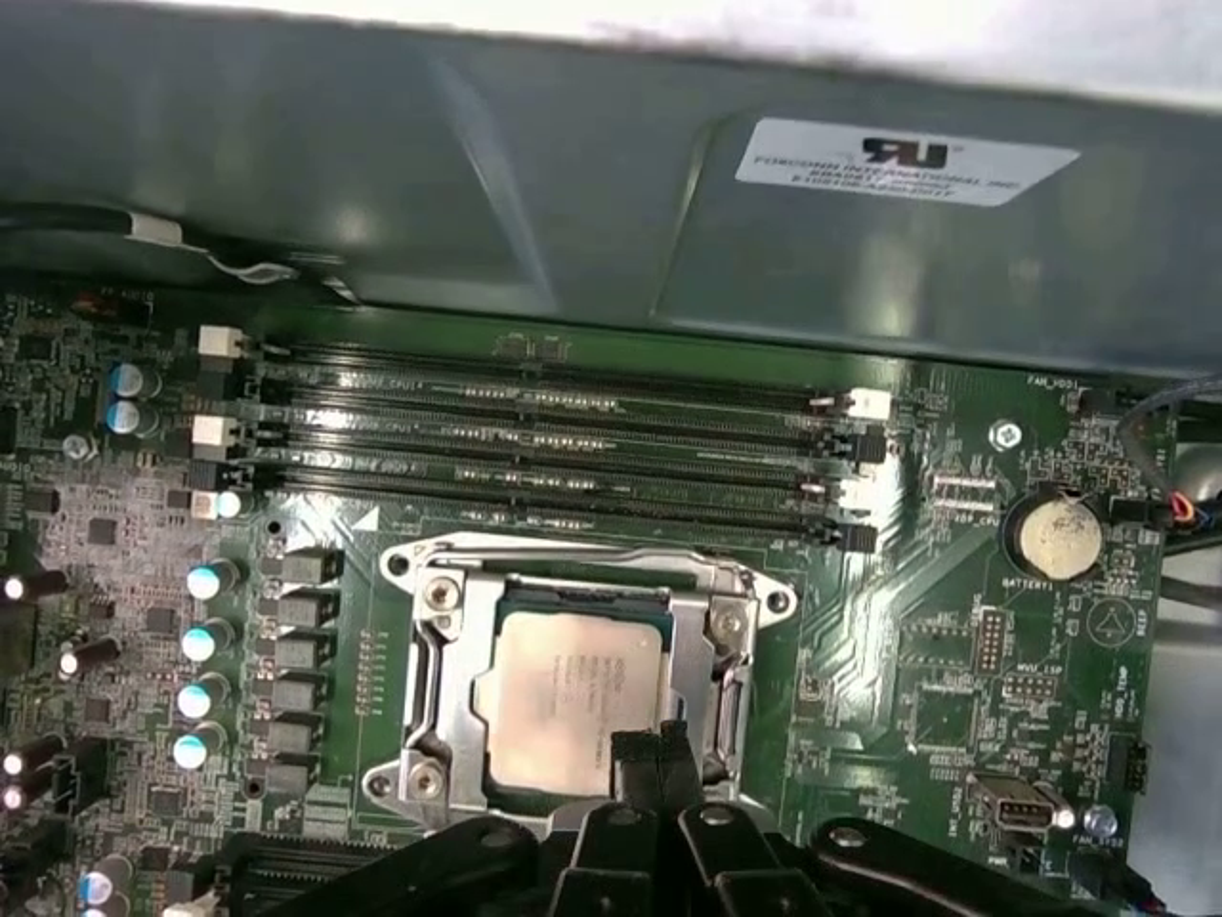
To grasp the chip at 575,679, the gripper must open about 44 millimeters.
The depth of the chip at 575,679 is 180 millimeters.
